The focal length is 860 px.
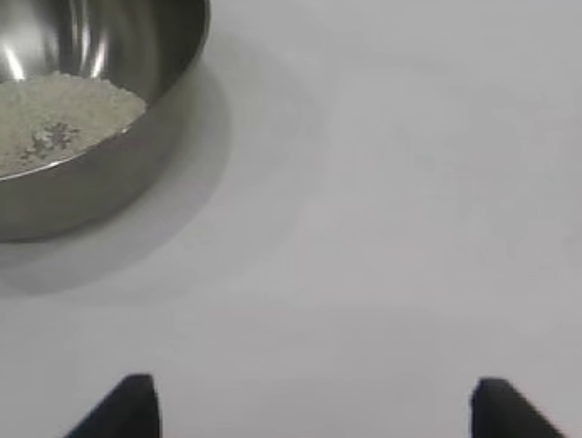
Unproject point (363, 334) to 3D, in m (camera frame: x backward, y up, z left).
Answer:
(-0.390, -0.053, -0.033)

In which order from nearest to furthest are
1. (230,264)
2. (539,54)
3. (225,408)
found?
(225,408)
(230,264)
(539,54)

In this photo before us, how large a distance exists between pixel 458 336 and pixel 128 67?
0.815 feet

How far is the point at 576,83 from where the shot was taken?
0.493 metres

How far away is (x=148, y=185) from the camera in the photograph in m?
0.443

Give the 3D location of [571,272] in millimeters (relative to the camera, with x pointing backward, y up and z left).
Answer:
(-404, -25, -132)

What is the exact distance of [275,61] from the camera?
1.723ft

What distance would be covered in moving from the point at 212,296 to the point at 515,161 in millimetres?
176

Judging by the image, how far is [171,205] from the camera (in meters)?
0.450

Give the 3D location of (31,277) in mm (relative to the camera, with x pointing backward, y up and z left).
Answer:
(-425, -29, 126)

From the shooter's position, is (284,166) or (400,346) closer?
(400,346)

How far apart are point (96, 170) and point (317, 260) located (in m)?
0.113

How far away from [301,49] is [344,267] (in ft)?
0.571

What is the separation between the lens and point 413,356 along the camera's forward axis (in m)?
0.380

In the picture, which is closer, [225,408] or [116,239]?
[225,408]

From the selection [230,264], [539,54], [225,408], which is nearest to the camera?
[225,408]

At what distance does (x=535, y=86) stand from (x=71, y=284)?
0.280 meters

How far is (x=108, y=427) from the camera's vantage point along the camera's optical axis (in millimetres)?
103

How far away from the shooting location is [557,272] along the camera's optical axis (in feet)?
1.327

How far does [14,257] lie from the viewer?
0.434 metres

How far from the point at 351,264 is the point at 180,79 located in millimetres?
119

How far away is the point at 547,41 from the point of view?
52.0 centimetres

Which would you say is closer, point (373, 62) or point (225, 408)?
point (225, 408)
